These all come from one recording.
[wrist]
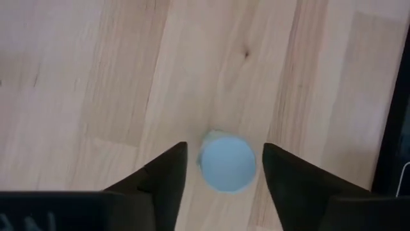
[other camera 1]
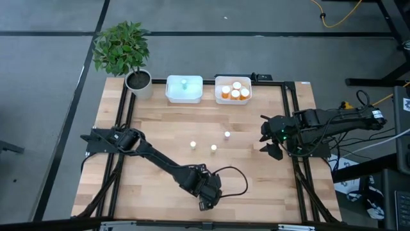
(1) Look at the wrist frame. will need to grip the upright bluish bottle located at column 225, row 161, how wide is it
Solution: 2.8 centimetres
